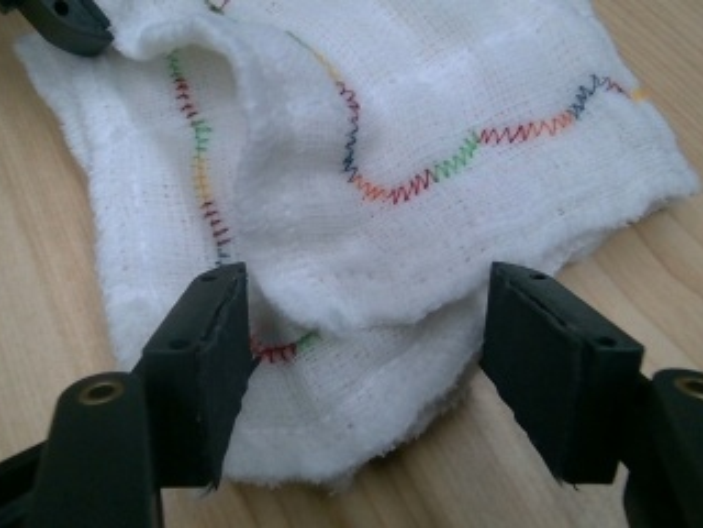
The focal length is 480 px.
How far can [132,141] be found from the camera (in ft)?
0.357

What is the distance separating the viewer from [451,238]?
103 mm

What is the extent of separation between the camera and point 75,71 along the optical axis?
0.432 feet

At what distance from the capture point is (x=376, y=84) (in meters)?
0.124

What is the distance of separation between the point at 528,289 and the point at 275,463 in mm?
60

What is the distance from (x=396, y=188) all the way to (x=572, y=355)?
5.4 centimetres

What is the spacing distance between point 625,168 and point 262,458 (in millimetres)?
117

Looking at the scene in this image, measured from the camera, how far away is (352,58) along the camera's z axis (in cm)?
12.8

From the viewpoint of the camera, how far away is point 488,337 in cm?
9.3

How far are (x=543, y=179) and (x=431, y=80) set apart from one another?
3.8cm

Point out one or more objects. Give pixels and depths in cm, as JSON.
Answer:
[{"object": "cloth", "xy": [433, 100], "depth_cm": 12.3}]

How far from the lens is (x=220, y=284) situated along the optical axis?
83 millimetres

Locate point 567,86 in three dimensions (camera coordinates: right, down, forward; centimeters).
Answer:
(5.9, -4.8, 13.3)

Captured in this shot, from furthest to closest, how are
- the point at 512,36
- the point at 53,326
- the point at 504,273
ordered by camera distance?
the point at 512,36 > the point at 53,326 > the point at 504,273

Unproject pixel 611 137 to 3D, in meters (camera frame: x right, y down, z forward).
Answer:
(0.070, -0.034, 0.133)

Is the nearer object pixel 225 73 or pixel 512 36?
pixel 225 73

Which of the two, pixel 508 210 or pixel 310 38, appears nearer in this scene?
pixel 508 210

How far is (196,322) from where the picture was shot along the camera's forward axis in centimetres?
7.0
